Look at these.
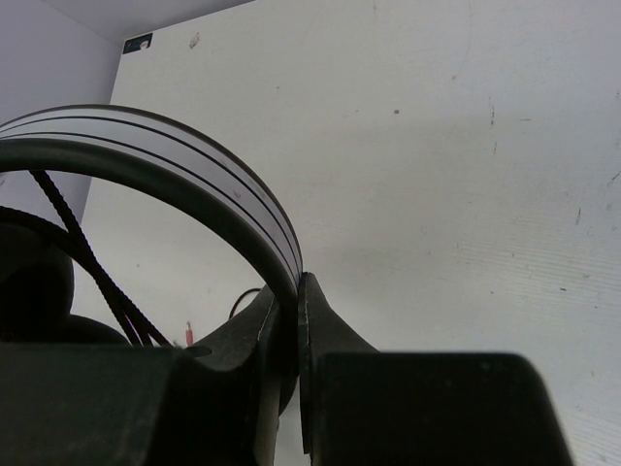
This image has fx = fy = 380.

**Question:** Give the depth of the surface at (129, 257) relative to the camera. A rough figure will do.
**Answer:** 72 cm.

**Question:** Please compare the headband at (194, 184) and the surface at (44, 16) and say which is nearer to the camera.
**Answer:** The headband at (194, 184).

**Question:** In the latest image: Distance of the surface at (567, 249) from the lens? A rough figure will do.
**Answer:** 35 cm.

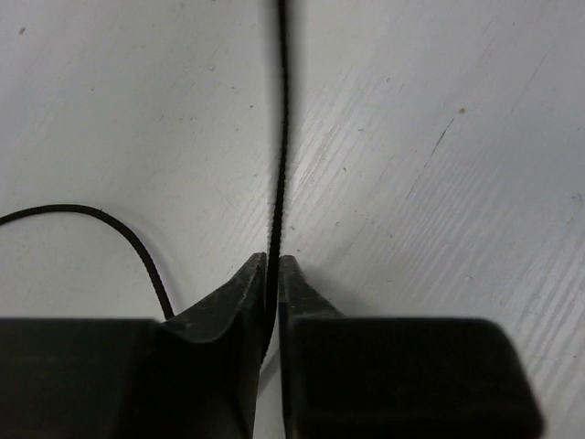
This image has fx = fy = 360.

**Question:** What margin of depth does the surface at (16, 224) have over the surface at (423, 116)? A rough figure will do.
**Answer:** 8 cm.

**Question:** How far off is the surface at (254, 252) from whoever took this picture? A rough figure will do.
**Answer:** 17 cm.

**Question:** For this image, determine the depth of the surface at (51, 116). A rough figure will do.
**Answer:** 25 cm.

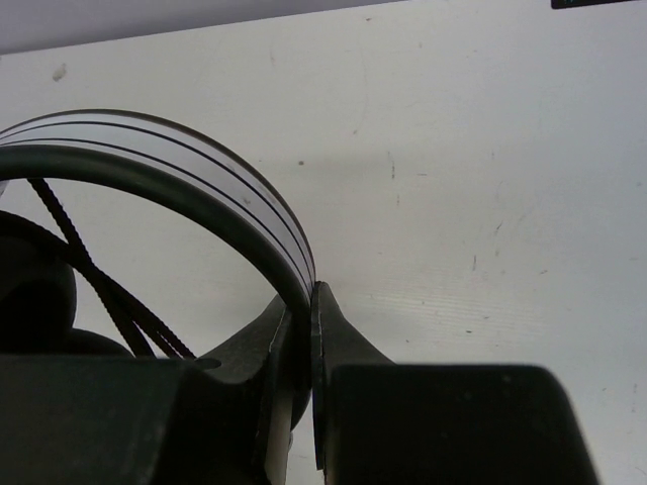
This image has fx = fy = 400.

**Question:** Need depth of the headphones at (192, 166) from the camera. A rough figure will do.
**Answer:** 10 cm.

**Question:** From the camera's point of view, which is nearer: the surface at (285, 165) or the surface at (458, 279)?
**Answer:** The surface at (458, 279).

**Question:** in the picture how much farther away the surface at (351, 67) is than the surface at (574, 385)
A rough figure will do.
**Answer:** 14 cm.

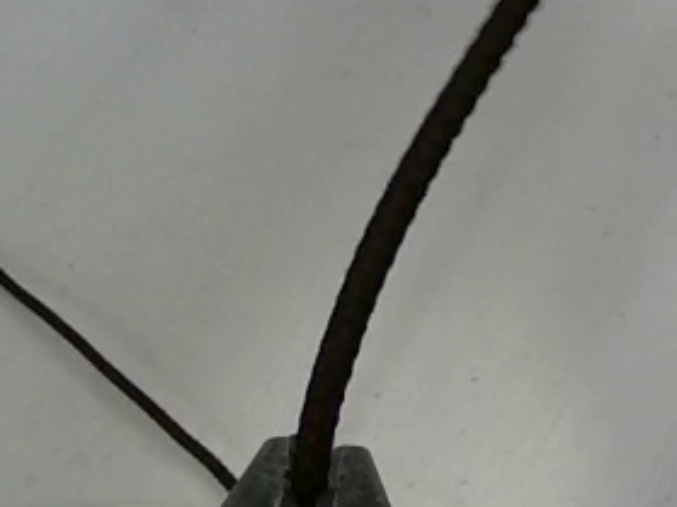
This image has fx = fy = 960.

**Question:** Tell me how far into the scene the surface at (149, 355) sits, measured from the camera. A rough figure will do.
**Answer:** 31 cm.

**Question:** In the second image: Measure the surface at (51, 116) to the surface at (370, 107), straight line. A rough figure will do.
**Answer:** 22 cm.

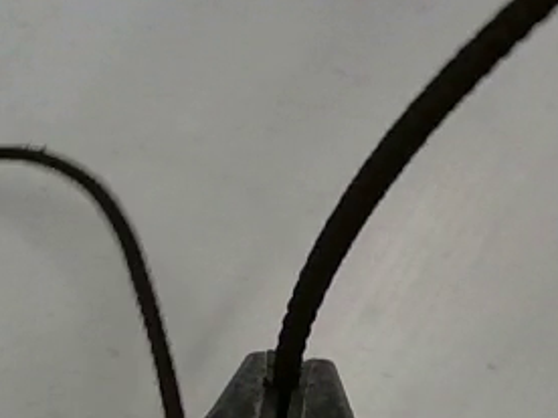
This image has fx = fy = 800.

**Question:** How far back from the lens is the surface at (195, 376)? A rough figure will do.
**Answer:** 23 cm.

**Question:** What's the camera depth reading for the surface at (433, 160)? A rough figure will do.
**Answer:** 25 cm.

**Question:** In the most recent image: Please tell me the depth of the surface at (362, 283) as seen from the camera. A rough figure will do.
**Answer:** 24 cm.

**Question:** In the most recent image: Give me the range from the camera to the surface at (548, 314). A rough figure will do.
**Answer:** 23 cm.

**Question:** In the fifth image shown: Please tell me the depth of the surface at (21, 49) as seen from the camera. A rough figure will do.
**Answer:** 28 cm.

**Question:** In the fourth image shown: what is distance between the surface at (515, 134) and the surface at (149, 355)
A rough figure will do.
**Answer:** 14 cm.

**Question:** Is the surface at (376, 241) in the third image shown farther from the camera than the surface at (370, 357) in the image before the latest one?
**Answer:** Yep.

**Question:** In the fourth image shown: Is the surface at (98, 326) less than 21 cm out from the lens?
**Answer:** Nope.

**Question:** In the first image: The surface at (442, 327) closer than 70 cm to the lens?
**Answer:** Yep.

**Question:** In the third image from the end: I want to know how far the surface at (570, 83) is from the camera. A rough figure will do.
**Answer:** 41 cm.

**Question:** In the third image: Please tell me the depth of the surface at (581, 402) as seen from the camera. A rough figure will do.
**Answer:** 35 cm.

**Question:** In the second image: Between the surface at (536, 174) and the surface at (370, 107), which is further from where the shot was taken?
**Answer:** The surface at (370, 107).

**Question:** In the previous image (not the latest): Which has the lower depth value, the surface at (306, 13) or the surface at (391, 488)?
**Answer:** The surface at (391, 488).

